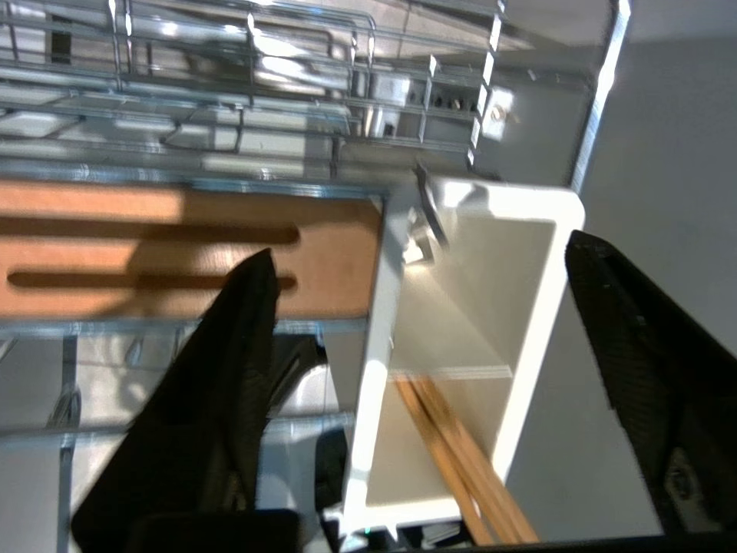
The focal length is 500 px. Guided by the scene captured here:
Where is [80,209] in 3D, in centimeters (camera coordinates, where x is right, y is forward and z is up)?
(-8.9, 15.7, 2.1)

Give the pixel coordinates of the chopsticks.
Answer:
(458,453)

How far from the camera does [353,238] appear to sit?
183 mm

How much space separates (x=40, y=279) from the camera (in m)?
0.164

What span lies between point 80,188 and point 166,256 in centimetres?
3.2

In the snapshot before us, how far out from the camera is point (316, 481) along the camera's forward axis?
26.05 inches

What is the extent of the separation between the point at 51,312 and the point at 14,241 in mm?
26

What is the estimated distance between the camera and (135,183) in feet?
0.519

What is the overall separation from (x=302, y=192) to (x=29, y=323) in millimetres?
101

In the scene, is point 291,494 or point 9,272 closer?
point 9,272

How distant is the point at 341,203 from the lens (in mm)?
177

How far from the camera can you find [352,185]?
6.96 inches

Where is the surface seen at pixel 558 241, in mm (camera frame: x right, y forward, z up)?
(84, 218, 16)

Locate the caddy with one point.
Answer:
[539,330]

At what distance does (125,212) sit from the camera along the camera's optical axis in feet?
0.526

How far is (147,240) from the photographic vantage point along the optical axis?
0.544ft

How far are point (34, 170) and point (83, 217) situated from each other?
0.063ft

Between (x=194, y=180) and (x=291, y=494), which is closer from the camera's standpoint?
(x=194, y=180)

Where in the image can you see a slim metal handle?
(431, 220)
